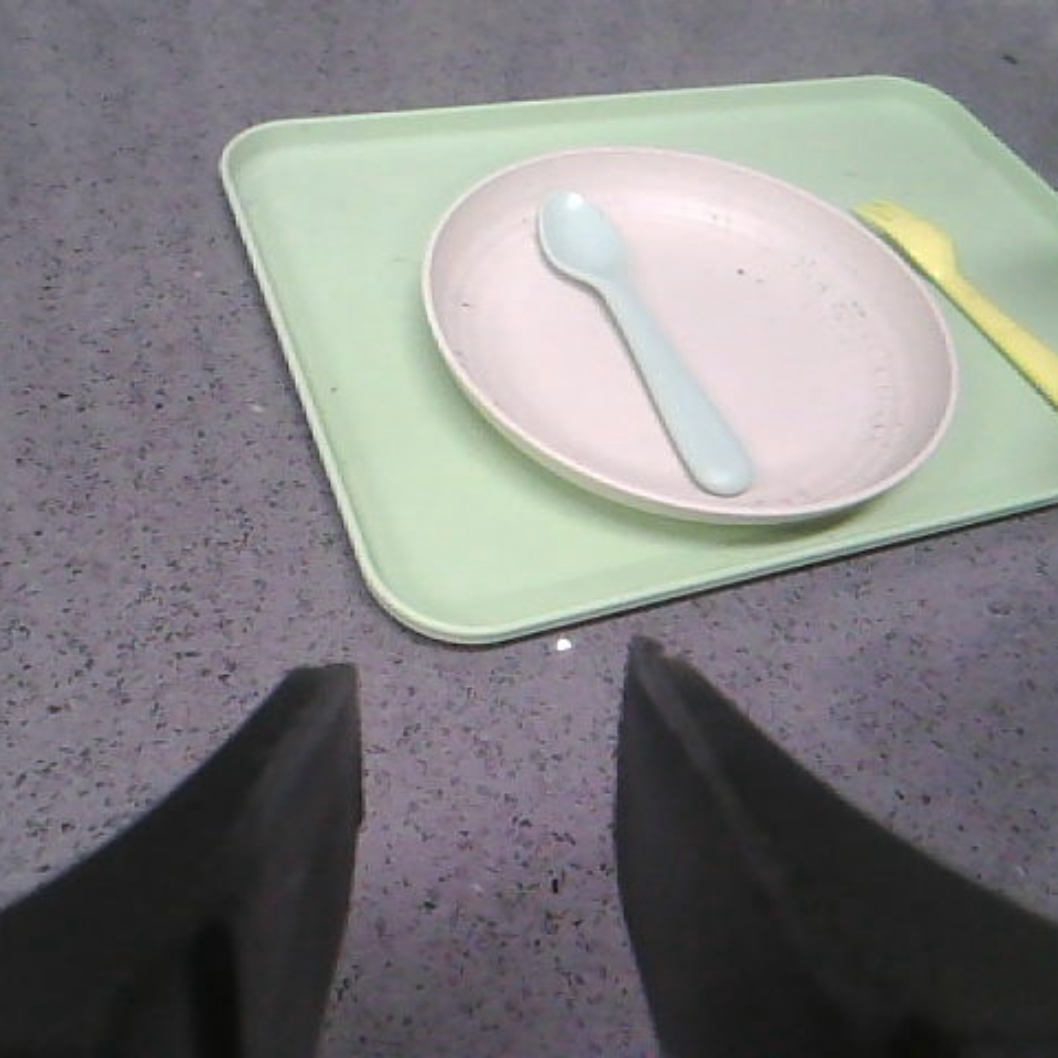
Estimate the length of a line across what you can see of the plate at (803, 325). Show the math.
Physical size ≈ 19.3 cm
Edges: (425, 257), (951, 415)
Size in pixels = √((951 − 425)² + (415 − 257)²) = 549 px
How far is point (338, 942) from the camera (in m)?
0.10
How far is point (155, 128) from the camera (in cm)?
46.9
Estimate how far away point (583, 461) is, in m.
0.37
